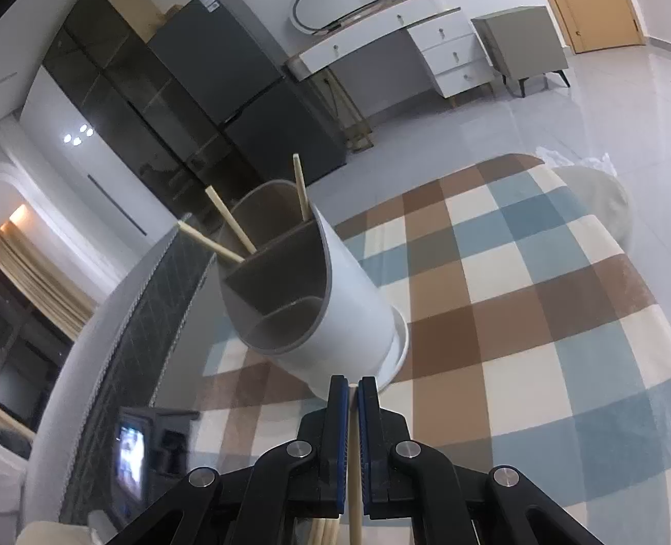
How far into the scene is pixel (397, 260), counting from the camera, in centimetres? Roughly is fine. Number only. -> 38
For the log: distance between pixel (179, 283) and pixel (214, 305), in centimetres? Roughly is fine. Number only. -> 15
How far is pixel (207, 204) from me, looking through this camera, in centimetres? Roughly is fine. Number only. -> 213
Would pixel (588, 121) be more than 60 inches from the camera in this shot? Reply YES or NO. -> NO.
